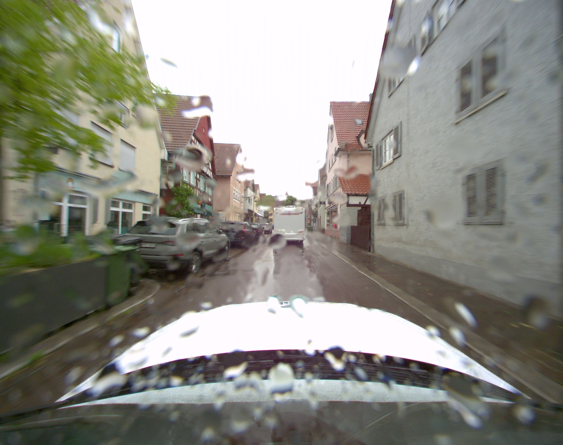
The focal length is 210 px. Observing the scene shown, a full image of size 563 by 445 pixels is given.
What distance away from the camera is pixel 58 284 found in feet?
9.32

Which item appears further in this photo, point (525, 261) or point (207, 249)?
point (207, 249)

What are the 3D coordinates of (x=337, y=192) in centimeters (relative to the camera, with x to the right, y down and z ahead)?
(487, -261, 1962)

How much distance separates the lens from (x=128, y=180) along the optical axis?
10.4m

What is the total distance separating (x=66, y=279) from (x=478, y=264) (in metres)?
7.37

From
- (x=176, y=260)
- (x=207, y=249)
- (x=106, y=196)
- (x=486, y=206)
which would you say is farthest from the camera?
(x=106, y=196)

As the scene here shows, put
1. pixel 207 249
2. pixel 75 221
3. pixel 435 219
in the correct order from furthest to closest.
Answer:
pixel 75 221, pixel 207 249, pixel 435 219

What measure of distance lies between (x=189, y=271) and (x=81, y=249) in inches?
98.7

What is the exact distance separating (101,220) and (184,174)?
302 inches

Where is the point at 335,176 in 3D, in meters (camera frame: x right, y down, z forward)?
(4.82, -4.27, 20.18)

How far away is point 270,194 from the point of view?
3788cm

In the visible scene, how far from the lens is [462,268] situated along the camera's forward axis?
4.96 metres

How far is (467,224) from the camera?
4.82 m

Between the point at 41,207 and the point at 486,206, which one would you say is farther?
the point at 41,207

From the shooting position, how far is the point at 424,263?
20.8 ft

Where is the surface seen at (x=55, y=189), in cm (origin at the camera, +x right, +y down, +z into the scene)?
(-746, -100, 683)

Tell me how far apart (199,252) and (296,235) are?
30.6ft

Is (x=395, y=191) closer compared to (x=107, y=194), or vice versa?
(x=395, y=191)

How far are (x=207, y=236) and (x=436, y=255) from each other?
271 inches

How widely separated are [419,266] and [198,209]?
579 inches

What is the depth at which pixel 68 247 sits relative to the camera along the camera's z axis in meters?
3.01

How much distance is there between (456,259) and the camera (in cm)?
514

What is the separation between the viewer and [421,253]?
6.48m
